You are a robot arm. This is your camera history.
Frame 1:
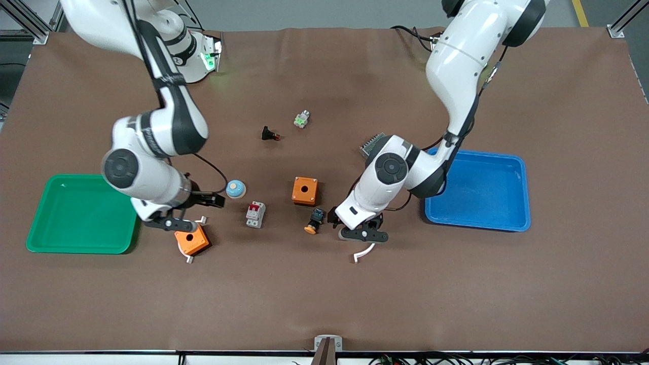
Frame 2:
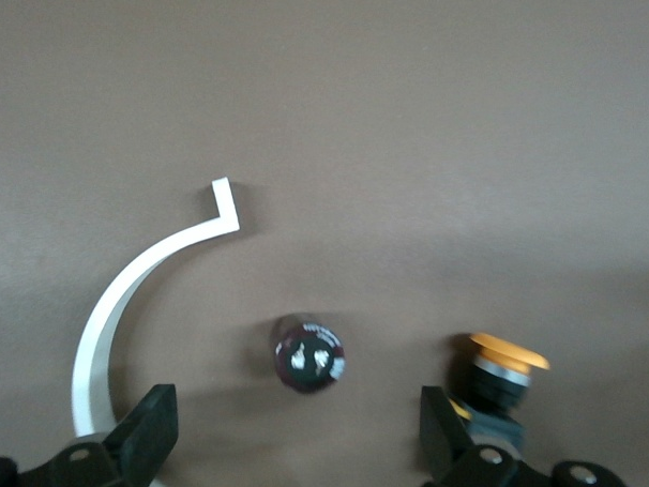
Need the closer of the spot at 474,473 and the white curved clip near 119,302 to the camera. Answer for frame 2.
spot at 474,473
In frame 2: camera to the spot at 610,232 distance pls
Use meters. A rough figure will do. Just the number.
0.26
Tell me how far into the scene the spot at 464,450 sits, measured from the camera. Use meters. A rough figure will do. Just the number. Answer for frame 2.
0.11
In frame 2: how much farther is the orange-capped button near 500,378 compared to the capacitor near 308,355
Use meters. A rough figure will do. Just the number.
0.04
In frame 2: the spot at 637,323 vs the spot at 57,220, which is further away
spot at 637,323
